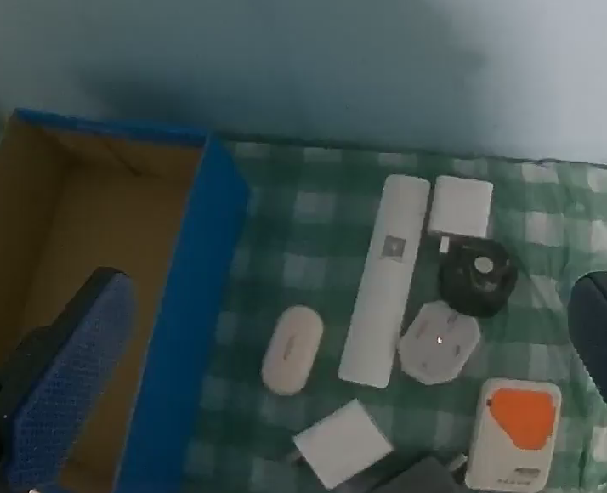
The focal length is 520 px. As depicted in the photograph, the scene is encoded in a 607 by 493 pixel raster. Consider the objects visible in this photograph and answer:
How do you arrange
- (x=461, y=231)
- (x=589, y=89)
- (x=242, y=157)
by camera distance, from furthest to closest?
(x=242, y=157)
(x=461, y=231)
(x=589, y=89)

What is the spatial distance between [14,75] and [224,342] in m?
0.38

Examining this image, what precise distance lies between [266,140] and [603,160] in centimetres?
33.0

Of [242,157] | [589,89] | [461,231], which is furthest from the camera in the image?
[242,157]

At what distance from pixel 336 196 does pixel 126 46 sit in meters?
0.23

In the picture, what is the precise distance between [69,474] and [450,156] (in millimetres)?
468

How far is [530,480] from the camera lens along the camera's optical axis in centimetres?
33.2

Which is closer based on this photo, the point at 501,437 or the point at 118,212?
the point at 501,437

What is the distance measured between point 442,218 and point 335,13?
0.622ft

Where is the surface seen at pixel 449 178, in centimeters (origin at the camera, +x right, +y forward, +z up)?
(12.4, 42.2, 5.6)

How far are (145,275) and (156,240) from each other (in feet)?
0.12

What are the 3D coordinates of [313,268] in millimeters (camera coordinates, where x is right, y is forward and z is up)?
(8, 451, -19)

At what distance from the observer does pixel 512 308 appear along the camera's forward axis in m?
0.40

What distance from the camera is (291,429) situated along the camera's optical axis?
0.41 meters

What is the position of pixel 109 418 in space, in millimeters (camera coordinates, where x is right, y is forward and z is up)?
(-182, 441, -168)

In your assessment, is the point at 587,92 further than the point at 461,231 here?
No

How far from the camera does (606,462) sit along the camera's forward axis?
33.9 cm

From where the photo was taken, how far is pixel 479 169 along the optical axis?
0.45m

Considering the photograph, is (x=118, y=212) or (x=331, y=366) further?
(x=118, y=212)

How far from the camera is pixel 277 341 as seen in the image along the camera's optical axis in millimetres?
413

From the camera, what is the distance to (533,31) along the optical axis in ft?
0.96

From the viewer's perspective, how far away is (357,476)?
0.39m

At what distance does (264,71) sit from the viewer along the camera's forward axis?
15.92 inches
